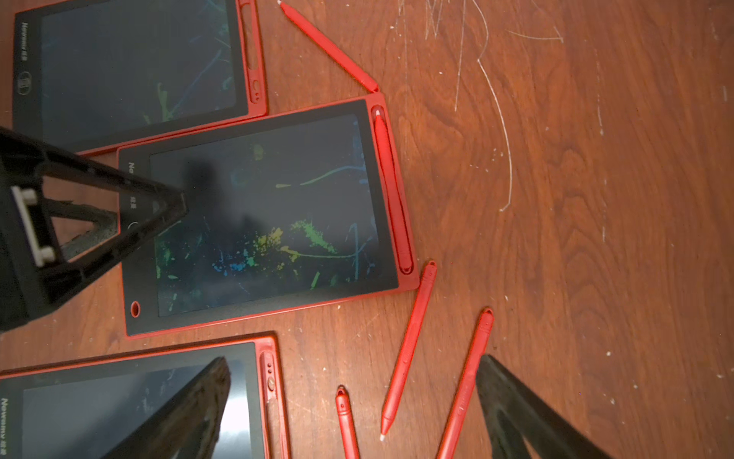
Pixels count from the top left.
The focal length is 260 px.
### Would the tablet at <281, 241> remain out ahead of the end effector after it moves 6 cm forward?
Yes.

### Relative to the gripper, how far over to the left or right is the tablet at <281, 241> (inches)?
It comes to 2.3 in to the left.

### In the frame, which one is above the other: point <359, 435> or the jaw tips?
The jaw tips appear above point <359, 435> in the frame.

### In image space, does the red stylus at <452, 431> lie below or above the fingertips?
The red stylus at <452, 431> appears below the fingertips in the picture.

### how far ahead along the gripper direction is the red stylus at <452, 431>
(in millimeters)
About 34 mm along the axis.

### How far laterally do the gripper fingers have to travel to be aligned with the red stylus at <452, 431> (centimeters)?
6.3 cm to the right, more or less.

